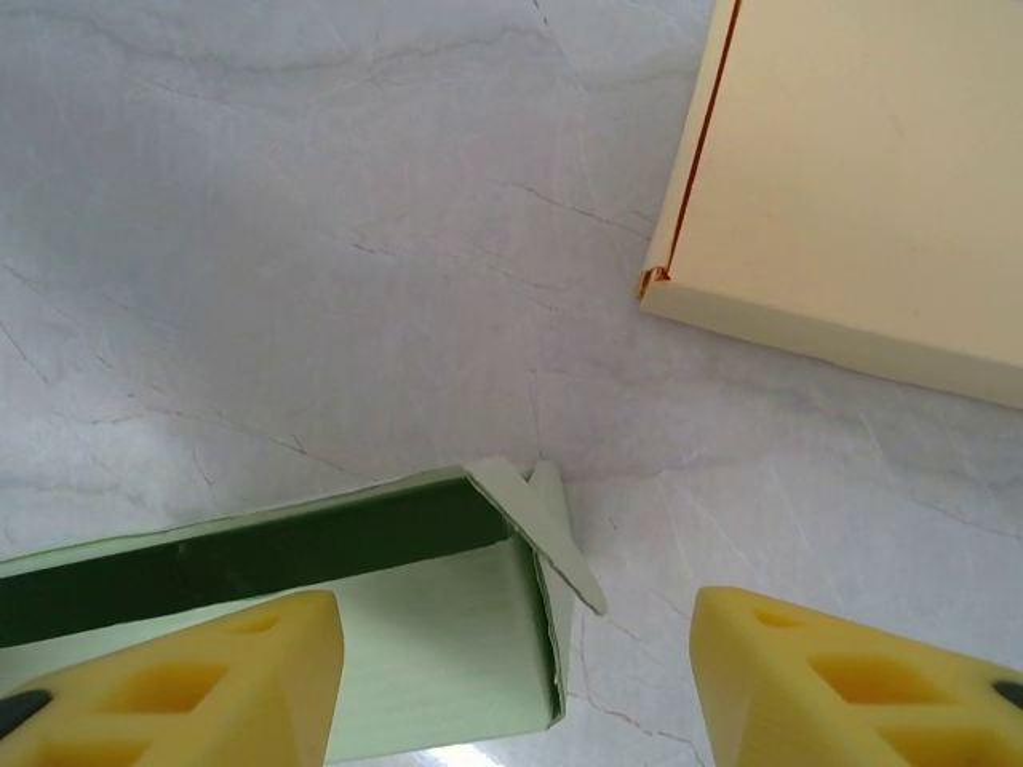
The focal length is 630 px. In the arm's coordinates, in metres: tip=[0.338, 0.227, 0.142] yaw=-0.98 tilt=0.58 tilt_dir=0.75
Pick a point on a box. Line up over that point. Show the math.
Box: at (839, 227)
Going straight down, the gripper lands at: (549, 528)
Offset right in the picture ≈ 0.084 m
Offset up in the picture ≈ 0.087 m
Picture right, in the arm's axes = (cos(yaw), sin(yaw)) = (cos(-0.98), sin(-0.98)) = (0.557, -0.830)
Picture up, in the arm's axes = (-sin(yaw), cos(yaw)) = (0.830, 0.557)
Move = offset right × picture right + offset up × picture up = 0.084 × (0.557, -0.830) + 0.087 × (0.830, 0.557) = (0.119, -0.021) m
Target = tip + move = (0.338, 0.227) + (0.119, -0.021) = (0.457, 0.206) m
Length of the move = √(0.119² + (-0.021)²) = 0.121 m
Lined up to begin with (within 0.02 m)? 0.121 ≥ 0.02, so no
